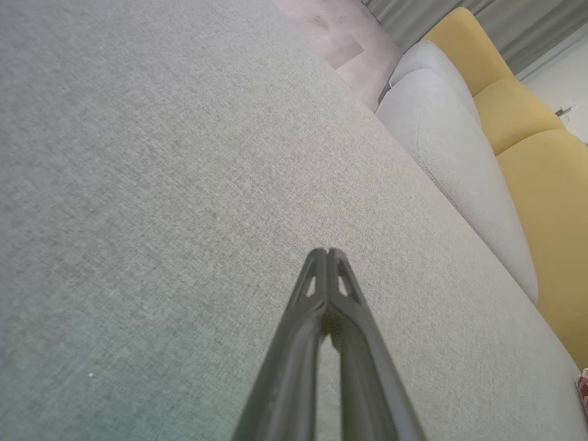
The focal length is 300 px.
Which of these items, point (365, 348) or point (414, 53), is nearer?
point (365, 348)

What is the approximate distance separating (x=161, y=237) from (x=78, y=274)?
0.109 ft

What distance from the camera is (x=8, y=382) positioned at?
0.317ft

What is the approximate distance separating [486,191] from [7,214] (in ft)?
2.719

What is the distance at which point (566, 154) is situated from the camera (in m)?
1.081

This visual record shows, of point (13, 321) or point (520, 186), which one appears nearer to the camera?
point (13, 321)

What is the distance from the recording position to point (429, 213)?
0.322 meters

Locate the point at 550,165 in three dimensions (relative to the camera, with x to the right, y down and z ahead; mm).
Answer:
(1035, -229, 1098)

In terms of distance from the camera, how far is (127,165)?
0.145 meters

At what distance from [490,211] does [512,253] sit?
0.120 metres

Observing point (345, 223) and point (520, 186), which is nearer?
point (345, 223)

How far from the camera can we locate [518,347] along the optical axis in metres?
0.301

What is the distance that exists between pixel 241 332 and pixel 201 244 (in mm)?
46

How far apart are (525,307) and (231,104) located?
1.541 feet

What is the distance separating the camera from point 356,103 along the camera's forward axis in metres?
0.369

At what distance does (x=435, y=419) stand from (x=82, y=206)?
0.233 metres

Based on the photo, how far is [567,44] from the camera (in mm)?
2485

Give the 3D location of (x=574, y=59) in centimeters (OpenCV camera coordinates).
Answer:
(230.0, -133.7, 219.1)

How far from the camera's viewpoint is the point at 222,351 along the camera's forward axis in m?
0.133

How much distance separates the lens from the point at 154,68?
18.2 centimetres

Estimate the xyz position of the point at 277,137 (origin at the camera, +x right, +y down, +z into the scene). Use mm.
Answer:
(-11, -59, 218)

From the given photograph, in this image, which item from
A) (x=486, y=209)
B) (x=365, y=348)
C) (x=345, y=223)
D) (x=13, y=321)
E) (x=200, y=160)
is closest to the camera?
(x=365, y=348)

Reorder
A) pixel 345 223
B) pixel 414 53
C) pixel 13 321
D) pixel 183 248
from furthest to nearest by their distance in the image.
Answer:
pixel 414 53
pixel 345 223
pixel 183 248
pixel 13 321
